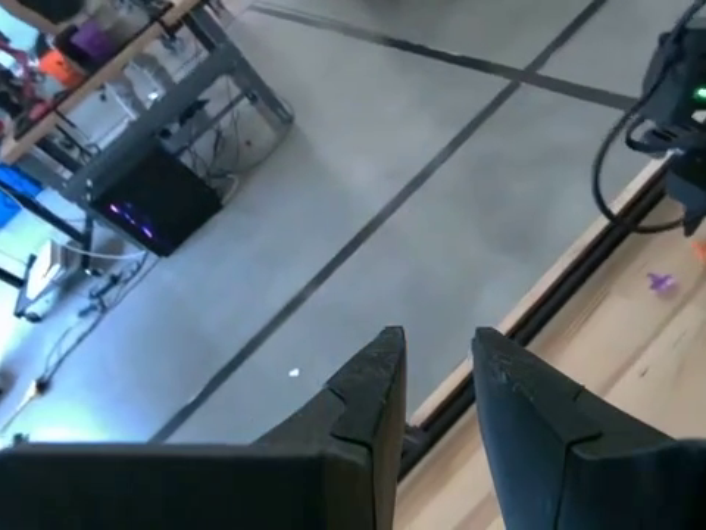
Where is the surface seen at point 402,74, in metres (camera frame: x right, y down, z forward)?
(0.284, -1.080, 2.687)

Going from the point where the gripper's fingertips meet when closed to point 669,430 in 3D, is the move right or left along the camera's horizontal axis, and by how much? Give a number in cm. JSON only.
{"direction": "right", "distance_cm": 25.9}

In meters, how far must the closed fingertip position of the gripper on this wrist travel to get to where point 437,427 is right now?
0.427

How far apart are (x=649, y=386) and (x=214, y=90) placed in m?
3.038

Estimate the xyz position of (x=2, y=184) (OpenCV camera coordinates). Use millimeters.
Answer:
(-1901, -436, 2777)

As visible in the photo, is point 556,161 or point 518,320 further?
point 556,161

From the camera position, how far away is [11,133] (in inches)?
95.89

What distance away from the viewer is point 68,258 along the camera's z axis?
309.8 centimetres

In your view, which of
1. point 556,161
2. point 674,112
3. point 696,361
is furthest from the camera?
point 556,161

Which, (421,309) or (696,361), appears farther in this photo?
(421,309)

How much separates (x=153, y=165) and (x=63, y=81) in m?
0.535

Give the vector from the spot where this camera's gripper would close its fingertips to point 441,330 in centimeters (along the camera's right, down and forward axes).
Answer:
(28.6, 20.4, 150.3)

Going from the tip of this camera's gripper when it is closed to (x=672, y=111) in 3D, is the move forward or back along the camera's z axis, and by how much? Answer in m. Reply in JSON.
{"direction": "forward", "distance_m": 0.235}

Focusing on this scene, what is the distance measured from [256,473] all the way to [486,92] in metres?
2.423

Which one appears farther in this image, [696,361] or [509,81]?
[509,81]

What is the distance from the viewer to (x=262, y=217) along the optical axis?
2.582m

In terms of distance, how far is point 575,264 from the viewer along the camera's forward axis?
20.33 inches

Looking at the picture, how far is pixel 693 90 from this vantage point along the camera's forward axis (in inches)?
12.84

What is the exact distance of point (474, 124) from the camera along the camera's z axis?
6.985 ft

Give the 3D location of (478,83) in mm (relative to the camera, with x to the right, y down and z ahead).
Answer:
(617, -889, 2281)

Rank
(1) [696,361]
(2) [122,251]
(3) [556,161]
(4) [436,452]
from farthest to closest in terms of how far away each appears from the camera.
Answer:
(2) [122,251] > (3) [556,161] > (4) [436,452] > (1) [696,361]

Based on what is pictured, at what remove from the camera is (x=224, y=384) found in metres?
2.011

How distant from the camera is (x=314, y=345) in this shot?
1879 mm

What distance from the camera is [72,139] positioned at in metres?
2.582

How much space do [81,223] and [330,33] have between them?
215.6cm

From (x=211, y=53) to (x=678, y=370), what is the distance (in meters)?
2.736

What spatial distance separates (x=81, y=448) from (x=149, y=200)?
9.265 ft
